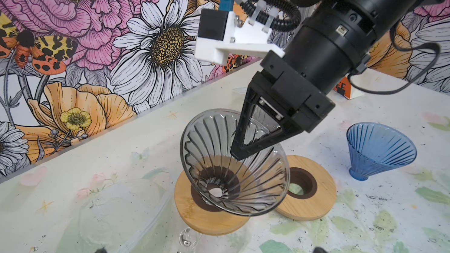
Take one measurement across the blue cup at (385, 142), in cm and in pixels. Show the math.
True size ≈ 9.4 cm
Endpoints: (350, 155), (405, 135)
Apparent size = √((405 - 350)² + (155 - 135)²) = 59 px
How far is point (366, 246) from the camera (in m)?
0.30
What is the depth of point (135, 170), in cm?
43.3
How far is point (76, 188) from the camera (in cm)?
41.3
